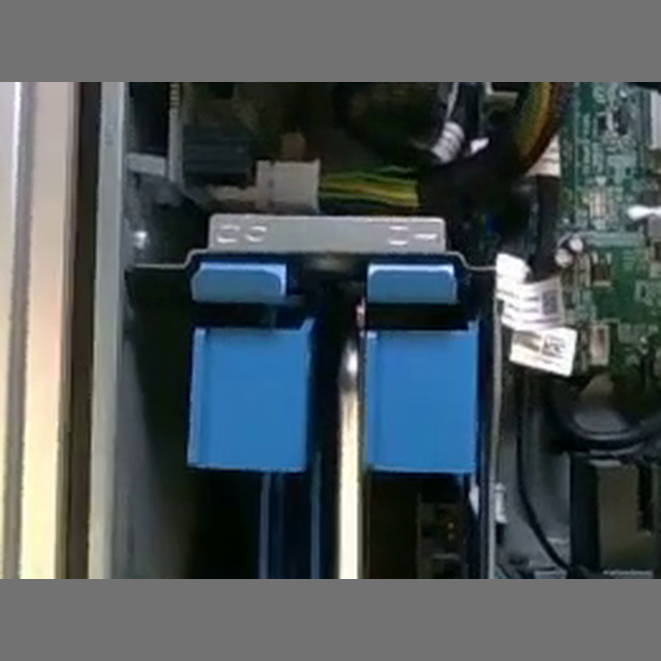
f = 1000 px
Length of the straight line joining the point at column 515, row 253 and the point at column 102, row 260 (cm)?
about 13.0 centimeters
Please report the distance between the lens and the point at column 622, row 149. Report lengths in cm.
about 31.9 centimeters
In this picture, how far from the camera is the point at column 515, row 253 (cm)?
about 27.0 centimeters
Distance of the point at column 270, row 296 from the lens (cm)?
about 18.4 centimeters
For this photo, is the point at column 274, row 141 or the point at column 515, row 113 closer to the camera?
the point at column 515, row 113
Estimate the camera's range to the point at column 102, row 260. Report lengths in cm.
about 17.7 centimeters
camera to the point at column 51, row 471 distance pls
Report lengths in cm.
about 35.5 centimeters
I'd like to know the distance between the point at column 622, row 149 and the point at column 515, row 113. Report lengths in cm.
about 8.4 centimeters
